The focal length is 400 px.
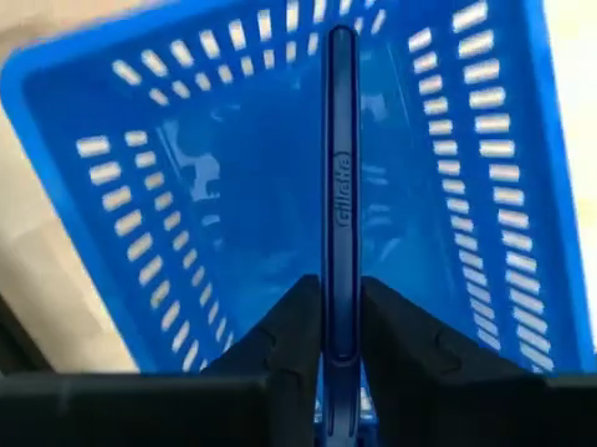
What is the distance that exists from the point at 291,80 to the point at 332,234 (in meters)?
0.073

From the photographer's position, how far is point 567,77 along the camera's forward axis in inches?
6.06

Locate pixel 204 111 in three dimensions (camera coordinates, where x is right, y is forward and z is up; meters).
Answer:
(-0.033, 0.144, 0.040)

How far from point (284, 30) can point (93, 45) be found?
0.167 feet

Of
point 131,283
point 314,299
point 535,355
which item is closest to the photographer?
point 314,299

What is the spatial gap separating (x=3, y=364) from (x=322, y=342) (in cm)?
13.0

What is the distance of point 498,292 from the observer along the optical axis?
141mm

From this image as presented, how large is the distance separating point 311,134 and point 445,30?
0.181 feet

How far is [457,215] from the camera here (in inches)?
5.94

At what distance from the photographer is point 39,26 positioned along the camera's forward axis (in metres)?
0.134

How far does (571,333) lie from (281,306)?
90 mm

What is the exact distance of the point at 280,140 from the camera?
0.488 ft

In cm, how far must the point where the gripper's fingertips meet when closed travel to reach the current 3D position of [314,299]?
2.3

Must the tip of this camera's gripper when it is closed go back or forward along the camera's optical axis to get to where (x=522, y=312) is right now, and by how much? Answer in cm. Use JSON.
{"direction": "forward", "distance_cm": 2.2}

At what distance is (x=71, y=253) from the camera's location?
0.155 meters

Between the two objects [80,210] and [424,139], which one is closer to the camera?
[80,210]

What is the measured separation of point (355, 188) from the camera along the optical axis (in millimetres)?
95

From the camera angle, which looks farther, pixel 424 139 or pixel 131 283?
pixel 424 139

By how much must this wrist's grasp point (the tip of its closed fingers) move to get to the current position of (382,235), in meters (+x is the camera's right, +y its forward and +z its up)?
(0.022, 0.053, 0.015)

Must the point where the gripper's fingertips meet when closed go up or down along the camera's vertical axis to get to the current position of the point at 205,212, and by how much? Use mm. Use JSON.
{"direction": "up", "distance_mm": 24}

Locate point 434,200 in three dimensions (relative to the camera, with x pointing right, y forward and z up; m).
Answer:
(0.054, 0.158, 0.009)

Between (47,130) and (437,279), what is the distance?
14.6 centimetres

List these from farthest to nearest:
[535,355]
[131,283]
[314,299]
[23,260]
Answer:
1. [23,260]
2. [535,355]
3. [131,283]
4. [314,299]

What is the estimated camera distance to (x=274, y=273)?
0.162 meters

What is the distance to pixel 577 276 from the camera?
0.358ft

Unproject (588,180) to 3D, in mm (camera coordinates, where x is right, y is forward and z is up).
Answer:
(122, 166, 18)

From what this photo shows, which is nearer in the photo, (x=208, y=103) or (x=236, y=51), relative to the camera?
(x=236, y=51)
